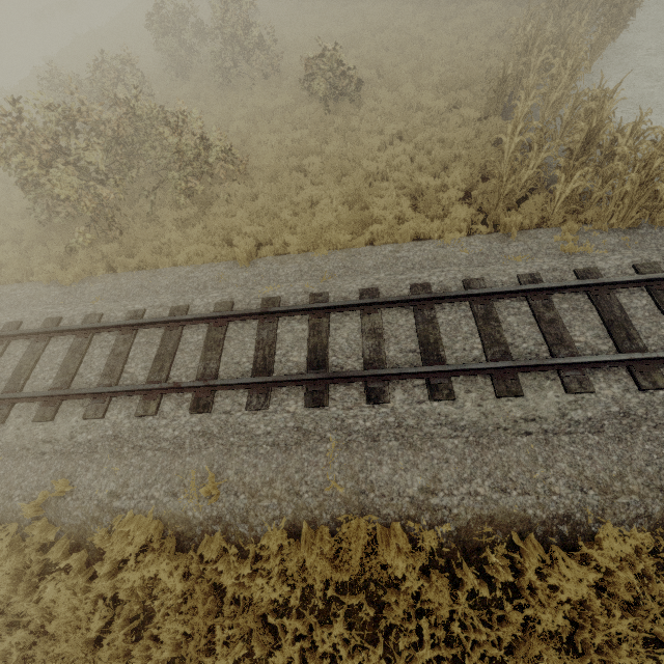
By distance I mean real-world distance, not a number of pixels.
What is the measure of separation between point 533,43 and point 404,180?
6702 mm

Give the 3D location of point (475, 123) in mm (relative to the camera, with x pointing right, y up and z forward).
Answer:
(4683, 6780, 10820)

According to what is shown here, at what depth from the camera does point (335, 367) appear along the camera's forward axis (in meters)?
5.98

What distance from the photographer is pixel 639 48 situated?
41.7 feet

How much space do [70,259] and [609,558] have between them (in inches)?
508

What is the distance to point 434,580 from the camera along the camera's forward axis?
449cm

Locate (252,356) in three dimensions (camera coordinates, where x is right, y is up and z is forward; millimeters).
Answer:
(-1520, -467, 6359)

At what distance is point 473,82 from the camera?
11992mm

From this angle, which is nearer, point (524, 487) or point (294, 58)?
point (524, 487)

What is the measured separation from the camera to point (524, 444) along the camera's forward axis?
16.4 feet

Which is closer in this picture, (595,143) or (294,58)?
(595,143)

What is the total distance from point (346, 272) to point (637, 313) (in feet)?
17.6

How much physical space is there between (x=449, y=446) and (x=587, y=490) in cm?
185

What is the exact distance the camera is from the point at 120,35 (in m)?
23.4

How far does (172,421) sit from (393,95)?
43.4ft

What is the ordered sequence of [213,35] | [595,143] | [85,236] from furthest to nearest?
[213,35], [85,236], [595,143]

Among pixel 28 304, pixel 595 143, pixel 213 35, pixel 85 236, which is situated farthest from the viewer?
pixel 213 35

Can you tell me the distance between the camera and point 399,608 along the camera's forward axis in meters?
4.32

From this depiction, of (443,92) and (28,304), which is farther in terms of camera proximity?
(443,92)

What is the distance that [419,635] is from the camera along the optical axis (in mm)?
4391

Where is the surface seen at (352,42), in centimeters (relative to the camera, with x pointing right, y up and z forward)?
(94, 1351, 1547)

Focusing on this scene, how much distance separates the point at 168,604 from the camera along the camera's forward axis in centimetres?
442

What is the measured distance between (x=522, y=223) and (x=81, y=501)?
423 inches
